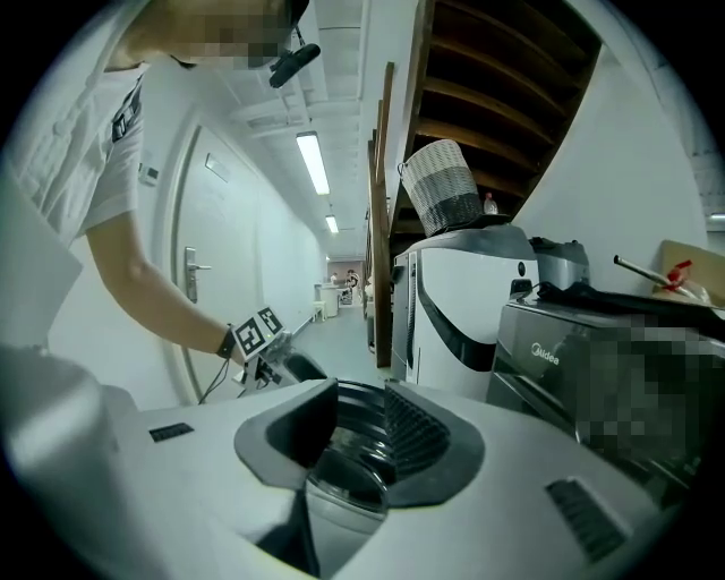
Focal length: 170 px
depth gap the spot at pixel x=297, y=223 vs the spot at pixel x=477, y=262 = 7.3 feet
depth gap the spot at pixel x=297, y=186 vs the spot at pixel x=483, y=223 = 6.3 feet
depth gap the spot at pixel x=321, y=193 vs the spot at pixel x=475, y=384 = 6.1 feet
